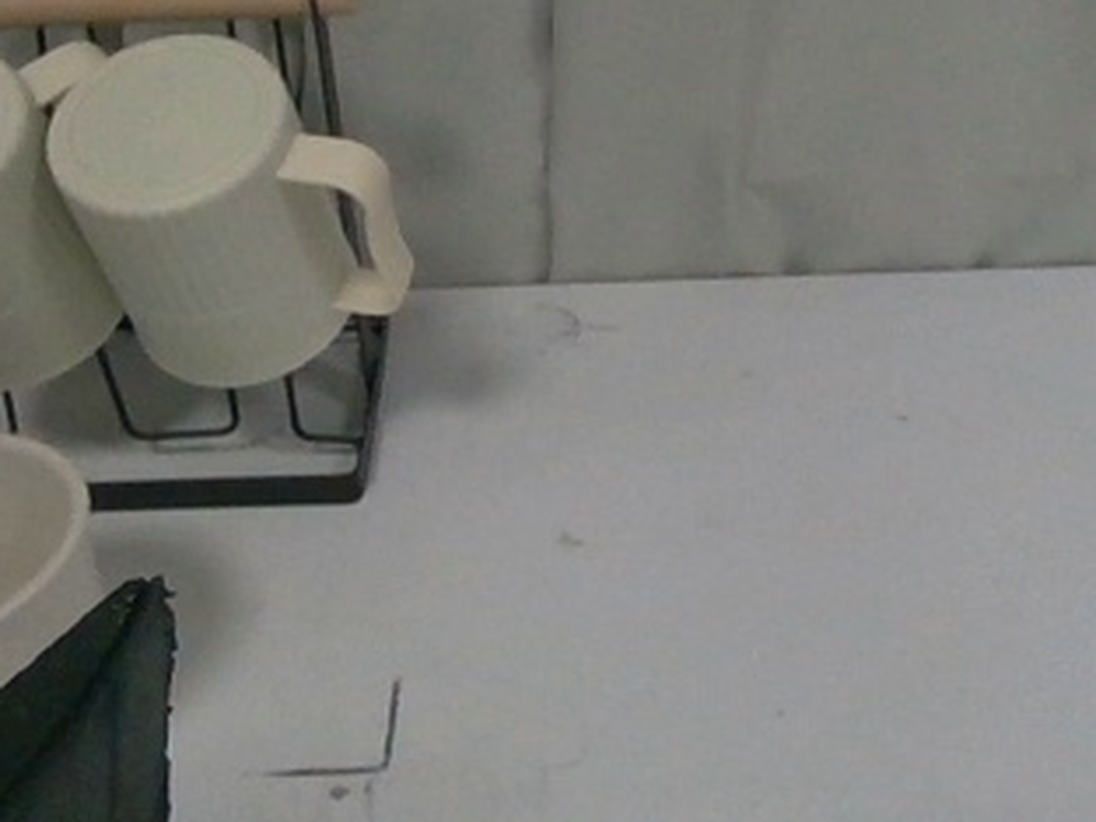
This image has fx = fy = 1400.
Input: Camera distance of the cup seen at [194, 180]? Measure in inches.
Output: 16.3 inches
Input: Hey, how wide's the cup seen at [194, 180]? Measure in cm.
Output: 8.3 centimetres
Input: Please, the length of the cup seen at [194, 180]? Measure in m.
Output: 0.117 metres
